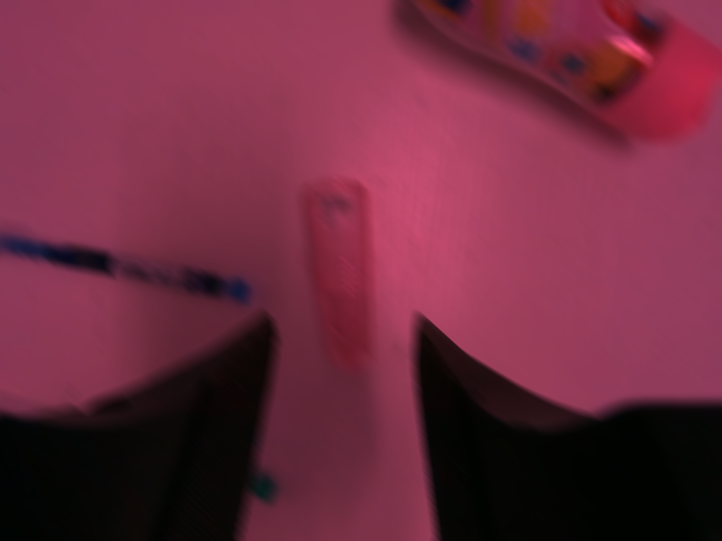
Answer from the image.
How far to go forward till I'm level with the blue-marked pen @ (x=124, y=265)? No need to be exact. Around 4 centimeters
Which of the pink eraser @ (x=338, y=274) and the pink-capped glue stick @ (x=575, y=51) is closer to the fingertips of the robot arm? The pink eraser
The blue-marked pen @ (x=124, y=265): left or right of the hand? Left
